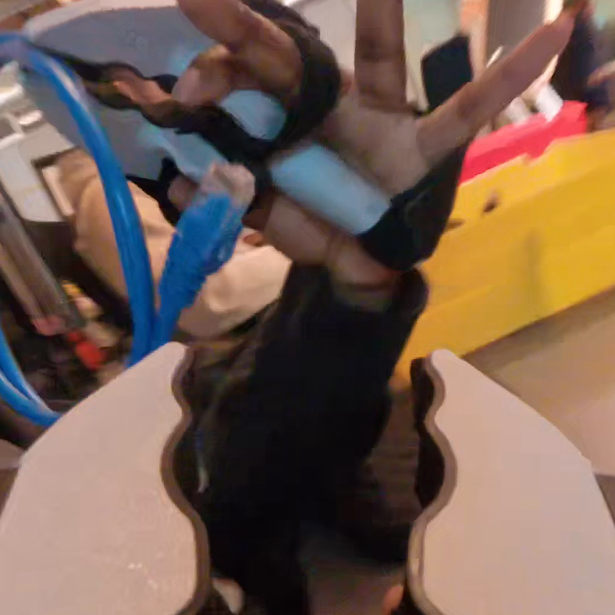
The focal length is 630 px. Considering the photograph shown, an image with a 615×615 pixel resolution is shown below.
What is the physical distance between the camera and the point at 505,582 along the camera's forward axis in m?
0.071

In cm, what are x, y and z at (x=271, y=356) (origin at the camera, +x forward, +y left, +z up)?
(33.3, 1.9, -2.9)

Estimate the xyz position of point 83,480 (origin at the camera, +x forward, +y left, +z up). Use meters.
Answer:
(0.087, 0.032, -0.025)

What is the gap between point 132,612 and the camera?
0.067 m

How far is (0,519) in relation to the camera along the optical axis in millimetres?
80

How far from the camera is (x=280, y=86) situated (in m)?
0.228

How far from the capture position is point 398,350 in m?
0.320

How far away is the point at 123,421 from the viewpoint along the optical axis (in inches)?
3.95

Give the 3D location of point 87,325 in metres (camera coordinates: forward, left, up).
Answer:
(0.787, 0.274, -0.031)

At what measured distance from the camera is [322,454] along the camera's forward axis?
34.6 cm

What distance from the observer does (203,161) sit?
244 mm

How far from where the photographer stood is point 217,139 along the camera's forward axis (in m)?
0.244
